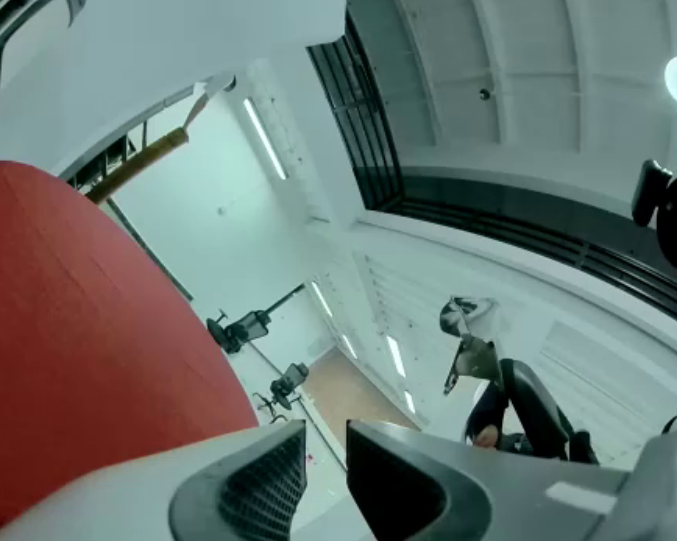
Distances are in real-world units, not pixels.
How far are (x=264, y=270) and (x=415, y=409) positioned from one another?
13.318 feet

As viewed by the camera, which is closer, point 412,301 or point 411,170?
point 412,301

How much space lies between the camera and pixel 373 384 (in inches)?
188.75

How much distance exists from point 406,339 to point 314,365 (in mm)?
2709

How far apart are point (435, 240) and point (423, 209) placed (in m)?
1.351

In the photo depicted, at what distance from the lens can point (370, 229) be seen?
3022 mm

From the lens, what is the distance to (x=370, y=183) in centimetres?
339.1

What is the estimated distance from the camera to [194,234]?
3.238 m

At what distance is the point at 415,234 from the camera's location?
2526mm

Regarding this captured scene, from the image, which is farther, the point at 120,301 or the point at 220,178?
the point at 220,178

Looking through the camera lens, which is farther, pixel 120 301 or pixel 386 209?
pixel 386 209

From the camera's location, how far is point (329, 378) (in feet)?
16.656

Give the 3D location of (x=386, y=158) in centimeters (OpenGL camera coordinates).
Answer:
(69.8, 165.8, -338.1)

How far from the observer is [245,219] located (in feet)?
11.858

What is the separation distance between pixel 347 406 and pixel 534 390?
5.276 metres

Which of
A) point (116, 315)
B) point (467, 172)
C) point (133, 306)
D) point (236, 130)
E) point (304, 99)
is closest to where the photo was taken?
point (116, 315)

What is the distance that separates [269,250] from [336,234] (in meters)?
1.303

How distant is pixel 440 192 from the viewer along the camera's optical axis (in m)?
4.215

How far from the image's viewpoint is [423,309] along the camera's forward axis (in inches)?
117.91

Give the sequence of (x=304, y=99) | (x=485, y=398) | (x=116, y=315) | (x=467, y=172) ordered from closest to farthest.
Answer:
(x=485, y=398) < (x=116, y=315) < (x=304, y=99) < (x=467, y=172)

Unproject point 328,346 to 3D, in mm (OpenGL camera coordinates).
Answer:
(-246, -1919, -5685)

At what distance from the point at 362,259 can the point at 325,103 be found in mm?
2149

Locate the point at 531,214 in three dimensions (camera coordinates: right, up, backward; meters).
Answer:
(2.797, 0.915, -2.977)
